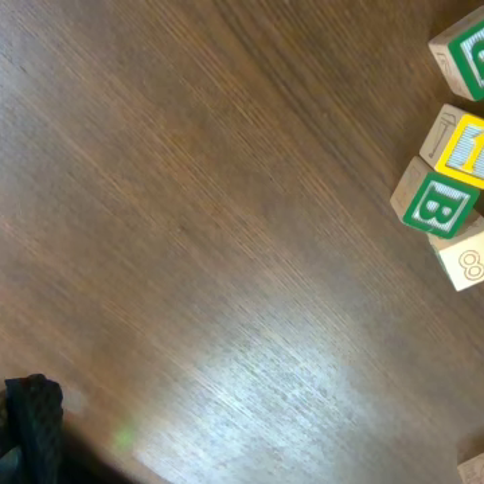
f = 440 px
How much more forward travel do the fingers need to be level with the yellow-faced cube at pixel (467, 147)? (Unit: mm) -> Around 137 mm to go.
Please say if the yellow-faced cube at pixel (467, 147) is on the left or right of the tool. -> Right!
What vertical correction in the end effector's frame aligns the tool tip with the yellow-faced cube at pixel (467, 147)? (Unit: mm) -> Shift 22 mm up.
